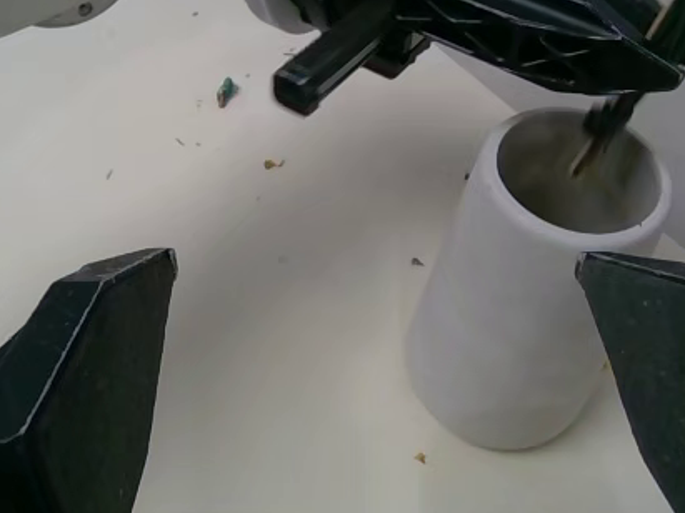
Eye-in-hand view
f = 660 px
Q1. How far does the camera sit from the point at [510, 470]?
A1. 29.5cm

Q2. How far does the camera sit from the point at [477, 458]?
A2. 29.7cm

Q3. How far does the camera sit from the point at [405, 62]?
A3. 21.2cm

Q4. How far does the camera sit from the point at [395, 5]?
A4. 18.3cm

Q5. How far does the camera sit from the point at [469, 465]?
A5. 29.6cm

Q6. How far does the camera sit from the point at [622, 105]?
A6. 19.3cm

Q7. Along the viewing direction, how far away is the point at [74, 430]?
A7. 6.6cm

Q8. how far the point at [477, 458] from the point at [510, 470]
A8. 1.5cm

